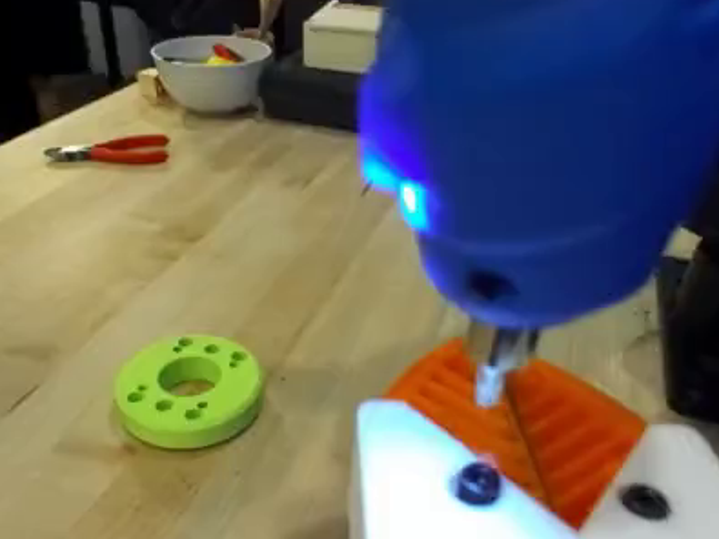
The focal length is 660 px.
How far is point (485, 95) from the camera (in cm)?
6.5
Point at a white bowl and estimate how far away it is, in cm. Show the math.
Location: (210, 70)
Edge pixels: (159, 74), (259, 74)
Span in pixels = 259 - 159 = 100 px
Real span ~ 12.1 cm
Distance from the camera = focal length * real span / span in pixels = 660 * 12.1 / 100 = 79.9 cm
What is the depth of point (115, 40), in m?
2.450
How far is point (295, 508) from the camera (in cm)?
34.8
